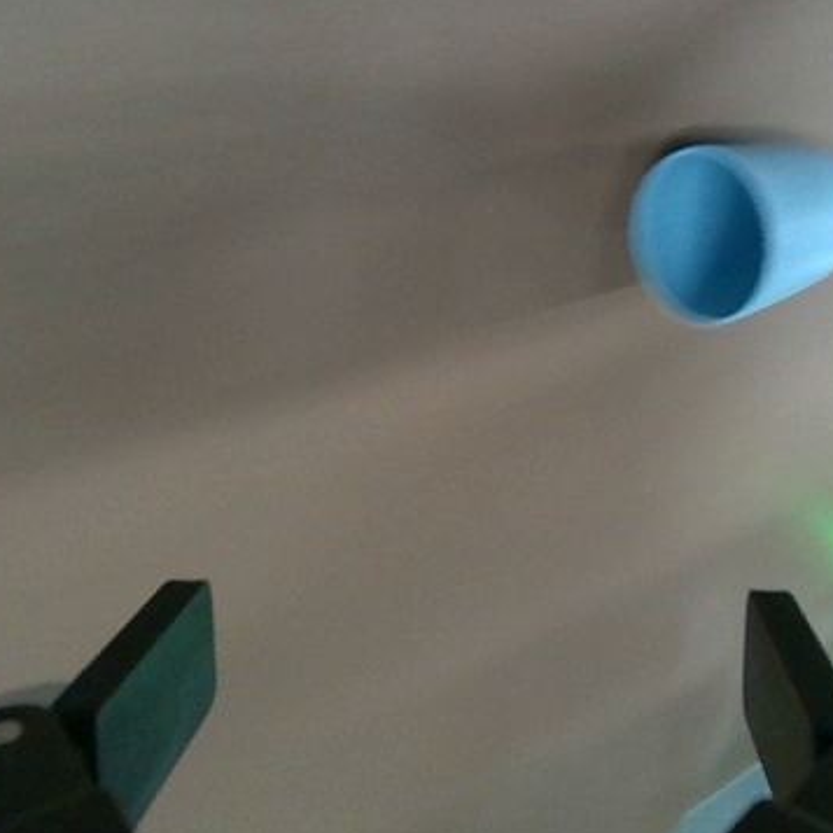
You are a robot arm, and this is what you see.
What advance is still needed to bring the fingertips level with the small light-blue tapered plastic cup? No need to be exact. 28 cm
what's the in-plane offset to the small light-blue tapered plastic cup from the tool tip's line
No need to be exact. right: 11 cm; up: 7 cm
